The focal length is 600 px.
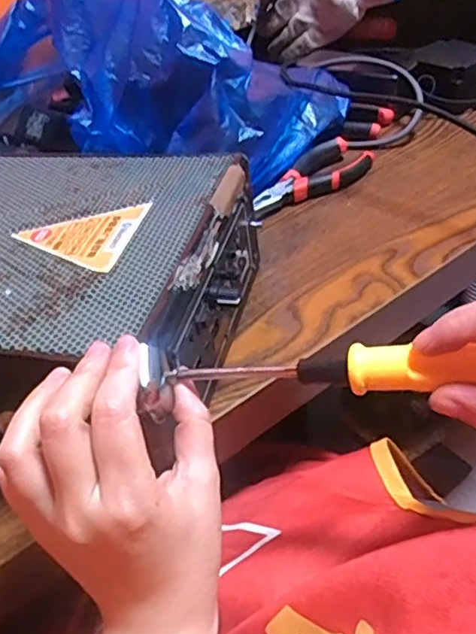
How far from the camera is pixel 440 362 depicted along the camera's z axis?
0.224 metres

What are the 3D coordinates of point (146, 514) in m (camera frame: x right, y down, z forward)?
(-0.034, 0.074, 0.231)

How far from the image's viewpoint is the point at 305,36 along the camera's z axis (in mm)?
730

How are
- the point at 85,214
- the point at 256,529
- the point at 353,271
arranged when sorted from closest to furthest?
the point at 256,529 → the point at 85,214 → the point at 353,271

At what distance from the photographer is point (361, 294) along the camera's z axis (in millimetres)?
420

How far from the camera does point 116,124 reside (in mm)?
500

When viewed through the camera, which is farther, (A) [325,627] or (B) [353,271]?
(B) [353,271]

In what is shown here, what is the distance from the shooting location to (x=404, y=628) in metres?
0.205

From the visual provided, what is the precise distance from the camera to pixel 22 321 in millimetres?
296

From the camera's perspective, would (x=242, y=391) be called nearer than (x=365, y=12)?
Yes

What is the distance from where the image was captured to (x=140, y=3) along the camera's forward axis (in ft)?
1.547

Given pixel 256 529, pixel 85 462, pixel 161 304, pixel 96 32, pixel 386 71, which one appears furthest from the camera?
pixel 386 71

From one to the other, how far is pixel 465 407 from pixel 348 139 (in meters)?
0.405

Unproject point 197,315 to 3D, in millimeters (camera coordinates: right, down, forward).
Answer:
(-21, -1, 320)

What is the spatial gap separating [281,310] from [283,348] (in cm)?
3.6

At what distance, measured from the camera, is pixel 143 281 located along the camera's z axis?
30.5 centimetres

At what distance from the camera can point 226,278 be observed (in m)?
0.359

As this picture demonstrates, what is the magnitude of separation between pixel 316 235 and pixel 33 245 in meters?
0.226

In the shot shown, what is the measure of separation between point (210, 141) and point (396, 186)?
0.173m

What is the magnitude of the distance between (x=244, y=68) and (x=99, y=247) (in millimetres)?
207

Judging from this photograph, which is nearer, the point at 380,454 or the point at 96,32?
the point at 380,454

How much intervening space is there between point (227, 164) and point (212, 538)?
0.762 ft

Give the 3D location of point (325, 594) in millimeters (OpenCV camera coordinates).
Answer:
(35, 108, 240)
